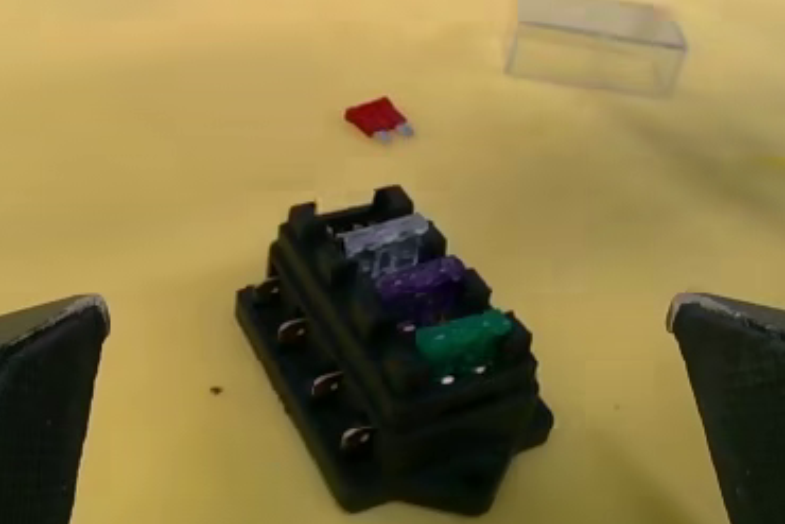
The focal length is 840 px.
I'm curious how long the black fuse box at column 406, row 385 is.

Approximately 7.5cm

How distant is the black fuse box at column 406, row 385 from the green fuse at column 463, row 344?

Approximately 1.4cm

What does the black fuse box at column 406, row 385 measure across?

Approximately 4.8cm

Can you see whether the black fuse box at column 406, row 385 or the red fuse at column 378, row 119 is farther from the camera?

The red fuse

